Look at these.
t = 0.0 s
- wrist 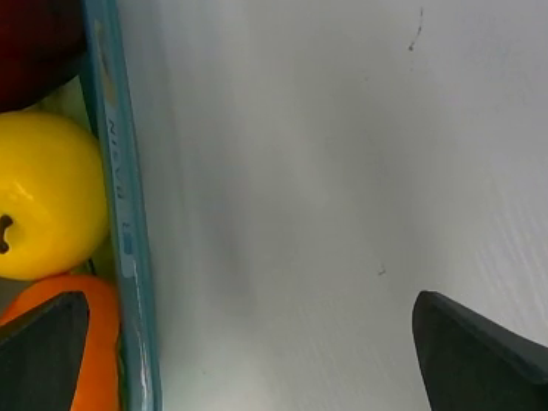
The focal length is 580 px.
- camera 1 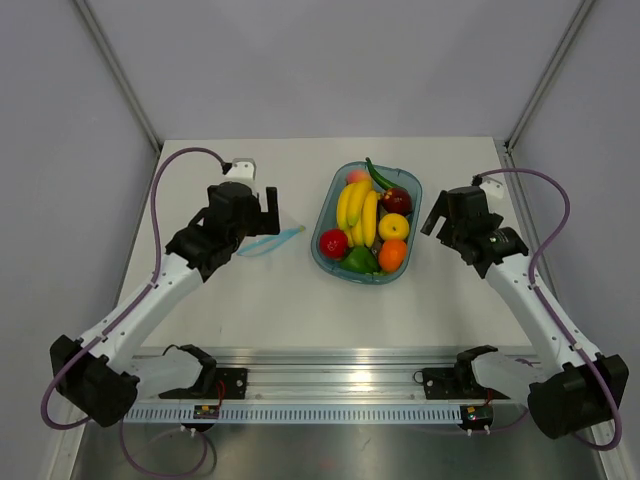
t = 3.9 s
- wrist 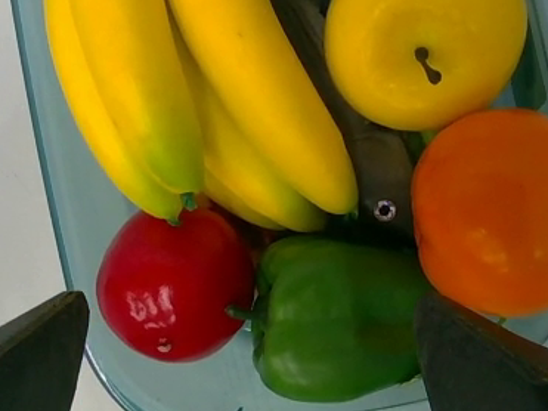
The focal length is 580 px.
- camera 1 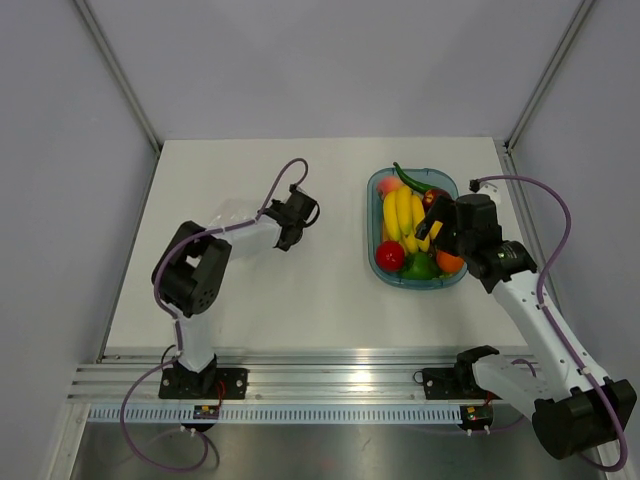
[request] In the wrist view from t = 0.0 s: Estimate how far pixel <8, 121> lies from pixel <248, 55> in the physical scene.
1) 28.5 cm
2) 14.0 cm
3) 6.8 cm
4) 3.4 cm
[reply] 2) 14.0 cm
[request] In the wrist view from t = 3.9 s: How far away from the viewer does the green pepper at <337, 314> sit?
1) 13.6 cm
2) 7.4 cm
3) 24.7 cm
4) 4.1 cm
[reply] 3) 24.7 cm
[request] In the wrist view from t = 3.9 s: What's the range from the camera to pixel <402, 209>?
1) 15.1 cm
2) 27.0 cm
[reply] 2) 27.0 cm
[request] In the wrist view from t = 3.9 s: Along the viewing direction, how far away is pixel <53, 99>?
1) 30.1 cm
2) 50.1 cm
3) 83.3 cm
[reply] 1) 30.1 cm
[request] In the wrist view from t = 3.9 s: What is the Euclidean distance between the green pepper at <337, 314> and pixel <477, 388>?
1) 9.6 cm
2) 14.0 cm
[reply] 2) 14.0 cm
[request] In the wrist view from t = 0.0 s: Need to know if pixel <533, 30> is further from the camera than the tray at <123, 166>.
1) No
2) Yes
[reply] 2) Yes
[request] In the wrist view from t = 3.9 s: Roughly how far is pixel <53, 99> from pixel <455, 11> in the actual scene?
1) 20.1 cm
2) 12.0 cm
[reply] 1) 20.1 cm
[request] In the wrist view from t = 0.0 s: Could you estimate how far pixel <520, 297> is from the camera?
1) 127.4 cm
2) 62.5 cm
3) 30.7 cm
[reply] 3) 30.7 cm
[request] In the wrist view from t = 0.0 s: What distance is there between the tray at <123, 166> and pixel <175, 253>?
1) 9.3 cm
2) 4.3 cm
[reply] 1) 9.3 cm
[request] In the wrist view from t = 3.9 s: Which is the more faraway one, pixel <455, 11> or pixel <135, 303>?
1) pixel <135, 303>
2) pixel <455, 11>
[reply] 1) pixel <135, 303>
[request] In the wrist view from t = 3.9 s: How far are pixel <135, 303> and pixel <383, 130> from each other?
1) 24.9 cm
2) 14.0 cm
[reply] 2) 14.0 cm
